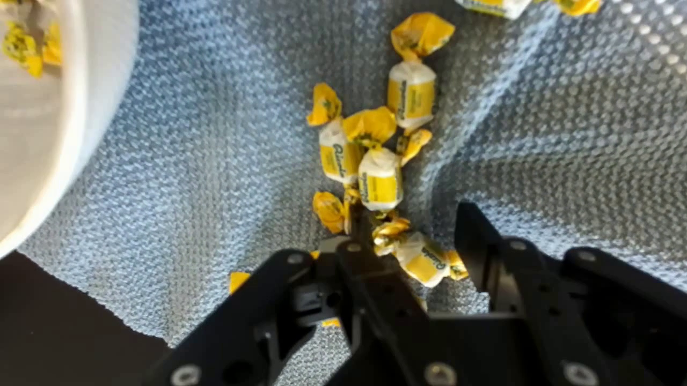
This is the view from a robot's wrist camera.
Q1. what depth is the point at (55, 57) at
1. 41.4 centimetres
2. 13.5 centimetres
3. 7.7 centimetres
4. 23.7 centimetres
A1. 2

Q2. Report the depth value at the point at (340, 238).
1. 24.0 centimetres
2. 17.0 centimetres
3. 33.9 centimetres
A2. 2

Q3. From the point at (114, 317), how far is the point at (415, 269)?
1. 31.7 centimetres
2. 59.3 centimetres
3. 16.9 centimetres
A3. 3

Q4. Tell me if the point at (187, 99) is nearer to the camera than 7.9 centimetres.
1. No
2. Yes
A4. 1

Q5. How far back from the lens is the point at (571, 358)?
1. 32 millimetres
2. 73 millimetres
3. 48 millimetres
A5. 2

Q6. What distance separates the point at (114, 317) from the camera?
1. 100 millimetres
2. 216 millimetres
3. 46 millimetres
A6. 2

